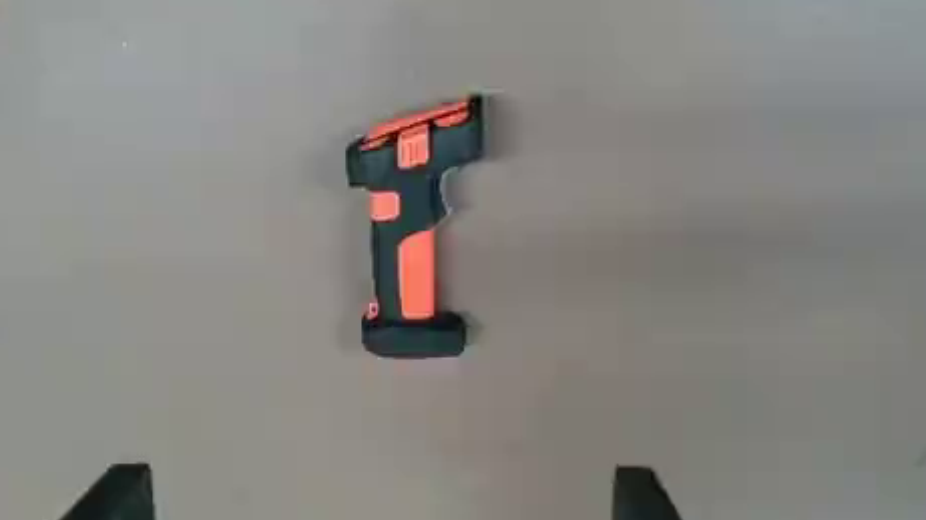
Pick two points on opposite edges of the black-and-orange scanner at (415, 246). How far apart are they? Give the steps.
Actual span: about 18.1 cm
Edge pixels: (415, 111), (415, 358)
Span in the image = 358 - 111 = 247 px
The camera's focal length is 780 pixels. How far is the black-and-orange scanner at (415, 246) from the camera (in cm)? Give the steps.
Distance from the camera = focal length * actual span / span in the image = 780 * 18.1 / 247 = 57.2 cm
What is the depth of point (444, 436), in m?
0.629
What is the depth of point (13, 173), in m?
0.597
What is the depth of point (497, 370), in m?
0.618
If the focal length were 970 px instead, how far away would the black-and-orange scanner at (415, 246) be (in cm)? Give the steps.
Distance from the camera = focal length * actual span / span in the image = 970 * 18.1 / 247 = 71.1 cm
